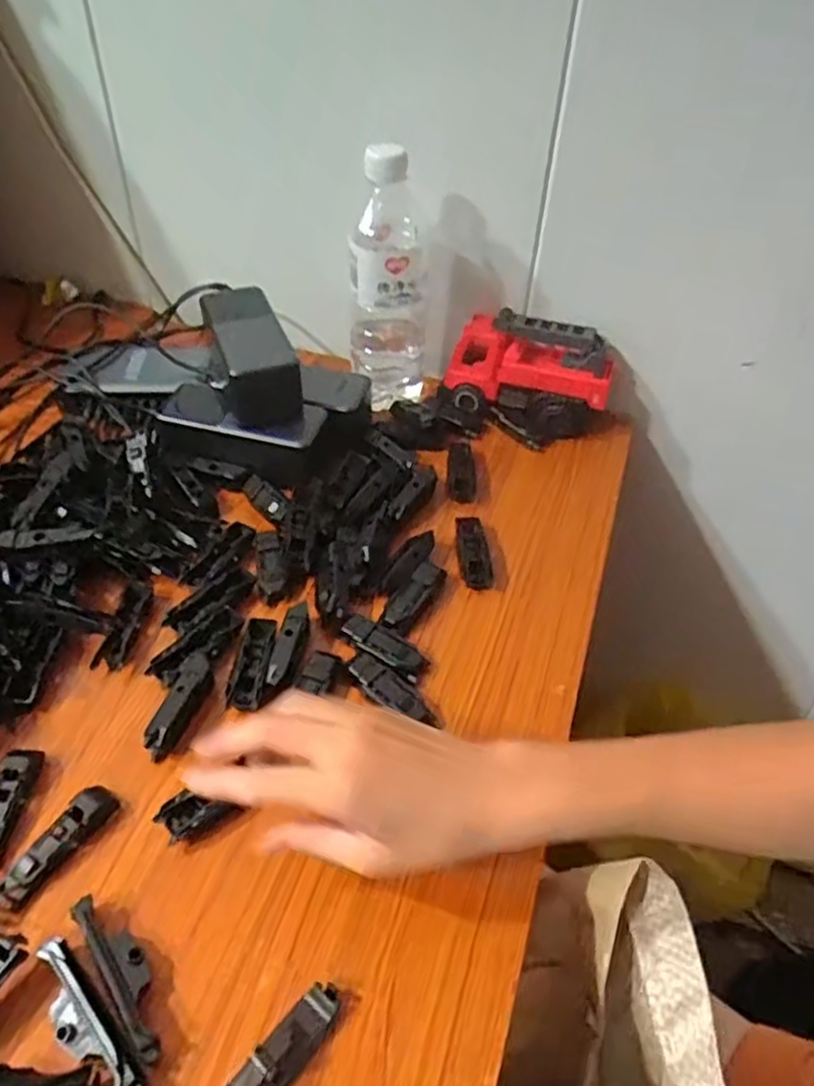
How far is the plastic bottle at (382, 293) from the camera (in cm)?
60.2
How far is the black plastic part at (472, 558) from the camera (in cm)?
53.8
